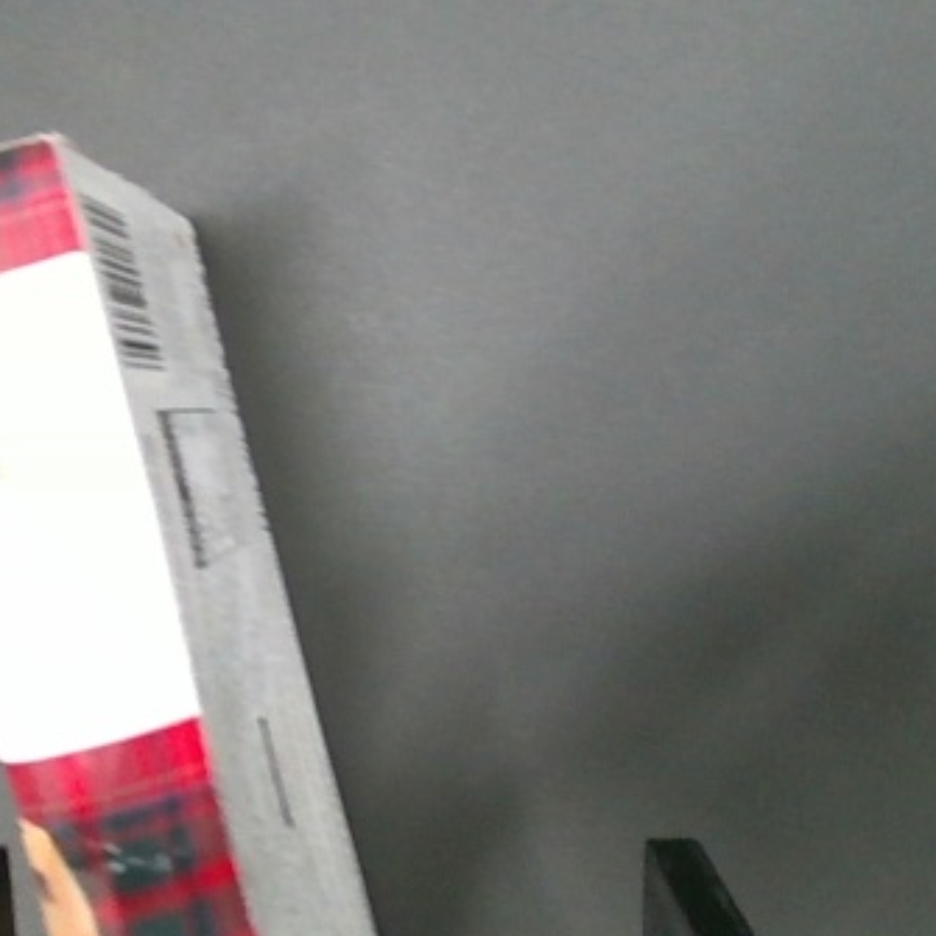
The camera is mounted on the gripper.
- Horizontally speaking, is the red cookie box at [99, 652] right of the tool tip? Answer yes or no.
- no
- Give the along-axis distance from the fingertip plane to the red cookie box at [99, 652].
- 0.014 m from the fingertips.
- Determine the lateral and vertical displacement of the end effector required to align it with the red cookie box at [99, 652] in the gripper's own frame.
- The gripper should go 0.036 m left and 0.026 m up.
